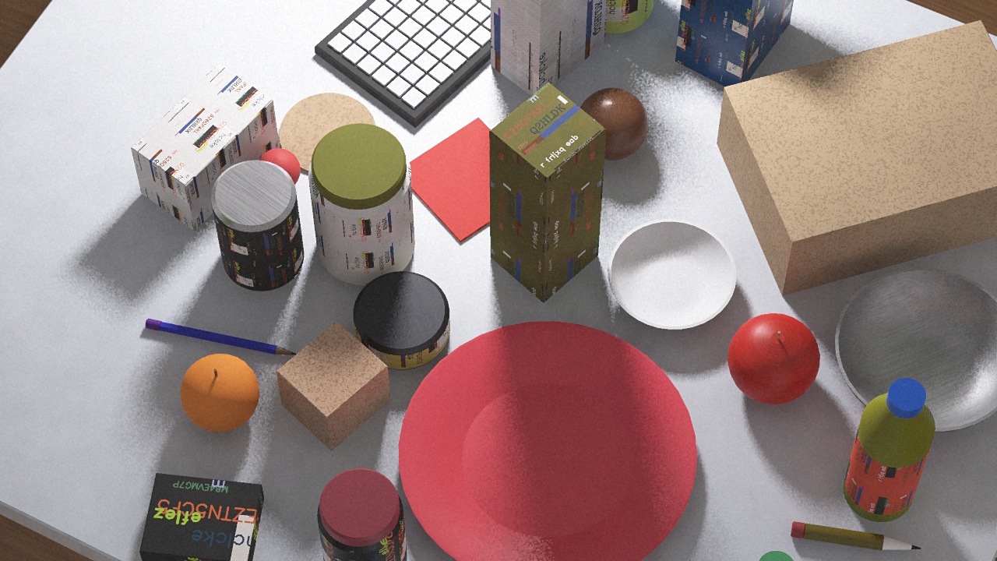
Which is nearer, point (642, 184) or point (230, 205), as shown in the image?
point (230, 205)

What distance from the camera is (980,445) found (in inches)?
84.36

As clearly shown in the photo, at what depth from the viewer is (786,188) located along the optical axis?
216.8 centimetres

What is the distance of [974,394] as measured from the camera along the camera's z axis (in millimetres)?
2159

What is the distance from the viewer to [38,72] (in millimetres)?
2345

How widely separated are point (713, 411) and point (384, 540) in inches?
13.38

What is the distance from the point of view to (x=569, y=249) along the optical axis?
2.18m

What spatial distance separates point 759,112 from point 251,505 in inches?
22.47

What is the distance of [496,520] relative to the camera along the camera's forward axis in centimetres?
210.3

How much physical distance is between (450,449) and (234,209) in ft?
0.92

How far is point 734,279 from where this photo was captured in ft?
7.21

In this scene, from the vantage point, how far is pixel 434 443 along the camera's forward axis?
2.13m

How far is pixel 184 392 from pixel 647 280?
0.43 meters

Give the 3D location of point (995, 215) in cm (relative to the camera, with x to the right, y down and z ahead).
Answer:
(44.6, -5.8, 221.3)

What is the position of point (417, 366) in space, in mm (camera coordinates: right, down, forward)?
(-71, 76, 2177)

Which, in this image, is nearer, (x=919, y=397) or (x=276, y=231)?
(x=919, y=397)

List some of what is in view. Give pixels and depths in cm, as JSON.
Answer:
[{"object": "jar", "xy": [361, 518], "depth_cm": 198.5}]

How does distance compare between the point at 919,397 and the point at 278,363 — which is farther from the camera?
the point at 278,363
